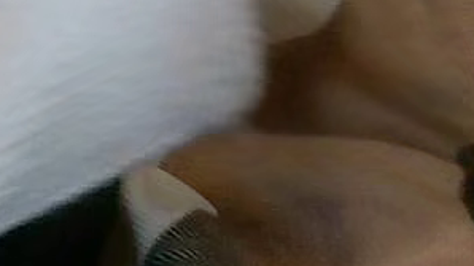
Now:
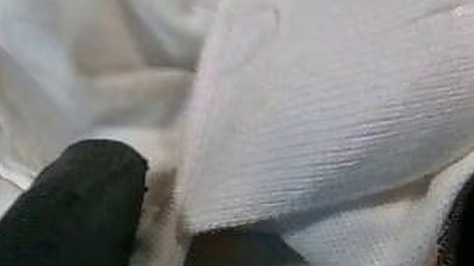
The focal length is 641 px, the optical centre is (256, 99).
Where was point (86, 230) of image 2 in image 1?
on the gripper
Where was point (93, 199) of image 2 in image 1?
on the gripper
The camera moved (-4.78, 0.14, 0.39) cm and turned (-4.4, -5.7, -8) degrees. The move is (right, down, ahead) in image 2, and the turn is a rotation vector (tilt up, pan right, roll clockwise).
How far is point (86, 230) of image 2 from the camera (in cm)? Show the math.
In image 1: it moves with the camera, so can't triangulate
Estimated depth ≈ 7.6 cm
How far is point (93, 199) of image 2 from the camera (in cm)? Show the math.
In image 1: it moves with the camera, so can't triangulate
Estimated depth ≈ 8.4 cm
